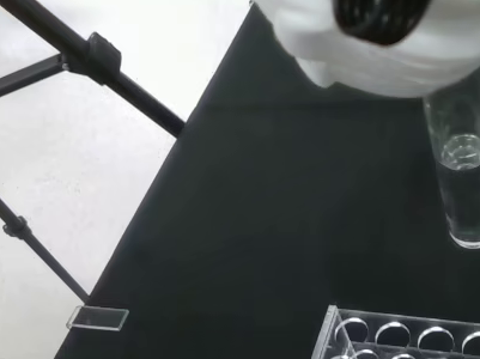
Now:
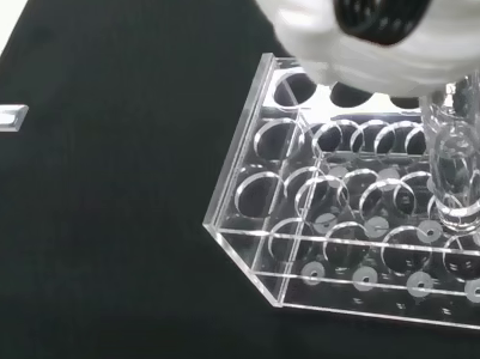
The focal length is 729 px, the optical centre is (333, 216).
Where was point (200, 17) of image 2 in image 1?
[268, 251]
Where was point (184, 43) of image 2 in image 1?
[255, 271]
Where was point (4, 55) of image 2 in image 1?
[108, 267]
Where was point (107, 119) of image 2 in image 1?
[192, 327]
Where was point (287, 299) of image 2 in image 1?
out of view
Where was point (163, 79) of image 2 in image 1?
[238, 299]
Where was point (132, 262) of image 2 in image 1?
out of view
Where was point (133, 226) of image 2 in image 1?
out of view
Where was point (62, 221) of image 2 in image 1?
out of view
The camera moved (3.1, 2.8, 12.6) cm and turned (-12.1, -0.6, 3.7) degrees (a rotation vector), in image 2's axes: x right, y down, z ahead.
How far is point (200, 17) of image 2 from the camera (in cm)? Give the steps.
Same point in image 1: (268, 251)
Lens distortion: small
Corrected for the turn = (268, 251) rotated by (12.1, 0.6, -3.7) degrees = (272, 100)
Disparity in y = 100 - 17 = 83 px
Pixels from centre = 100 - 216 = -116 px
Depth = (focal length * move down - pixels from centre * move ahead) / disparity = (729 * 2.8 - (-116) * 12.6) / 83 = (2041.2 - (-1461.6)) / 83 = 3502.8 / 83 = 42.2 cm
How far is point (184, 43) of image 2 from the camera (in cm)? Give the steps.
Same point in image 1: (255, 271)
Lens distortion: small
Corrected for the turn = (255, 271) rotated by (12.1, 0.6, -3.7) degrees = (261, 121)
Disparity in y = 121 - 43 = 78 px
Pixels from centre = 121 - 216 = -95 px
Depth = (focal length * move down - pixels from centre * move ahead) / disparity = (729 * 2.8 - (-95) * 12.6) / 78 = (2041.2 - (-1197)) / 78 = 3238.2 / 78 = 41.5 cm
